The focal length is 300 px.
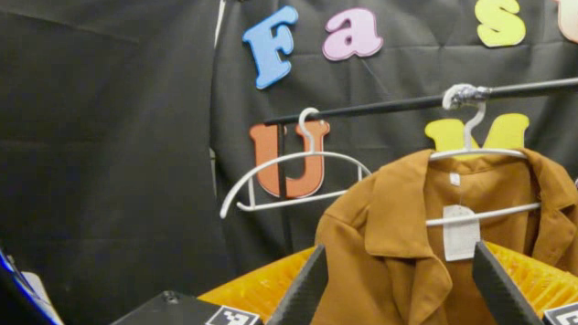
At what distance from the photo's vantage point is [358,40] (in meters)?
0.953

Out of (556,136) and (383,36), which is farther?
(383,36)

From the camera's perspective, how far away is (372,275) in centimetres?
31.6

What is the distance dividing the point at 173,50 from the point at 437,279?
4.274 ft

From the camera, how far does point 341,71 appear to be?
38.76 inches

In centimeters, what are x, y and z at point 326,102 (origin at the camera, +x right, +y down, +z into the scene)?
(12.5, -23.5, 101.3)

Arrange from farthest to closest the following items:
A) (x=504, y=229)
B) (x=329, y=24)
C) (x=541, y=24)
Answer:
(x=329, y=24) → (x=541, y=24) → (x=504, y=229)

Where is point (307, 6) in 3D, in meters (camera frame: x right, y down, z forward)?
(0.027, -0.720, 1.087)

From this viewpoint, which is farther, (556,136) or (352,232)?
(556,136)

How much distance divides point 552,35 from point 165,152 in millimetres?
1466

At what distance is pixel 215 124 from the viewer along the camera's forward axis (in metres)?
1.276

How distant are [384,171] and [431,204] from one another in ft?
0.244

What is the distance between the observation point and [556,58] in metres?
0.557

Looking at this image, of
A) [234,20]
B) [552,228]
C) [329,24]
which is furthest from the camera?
[234,20]

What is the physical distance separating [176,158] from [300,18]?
31.86 inches

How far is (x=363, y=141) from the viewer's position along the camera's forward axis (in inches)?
36.02

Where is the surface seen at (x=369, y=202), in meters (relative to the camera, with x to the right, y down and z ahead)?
(0.088, 0.052, 0.326)

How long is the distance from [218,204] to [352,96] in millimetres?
777

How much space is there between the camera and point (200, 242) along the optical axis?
116.5cm

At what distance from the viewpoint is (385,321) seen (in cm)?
29.5

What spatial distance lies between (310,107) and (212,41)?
0.661 meters

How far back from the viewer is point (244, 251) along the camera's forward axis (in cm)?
120.9

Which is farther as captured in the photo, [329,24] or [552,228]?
[329,24]
